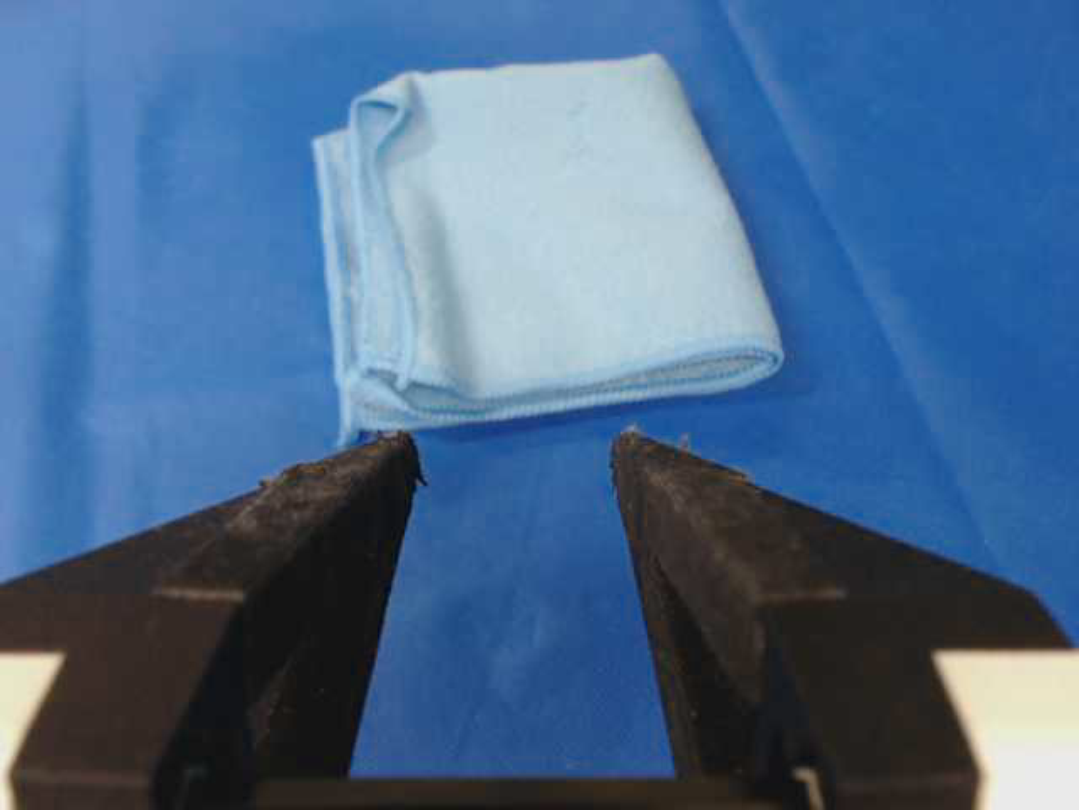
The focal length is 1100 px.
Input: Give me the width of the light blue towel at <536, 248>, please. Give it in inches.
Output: 5.8 inches
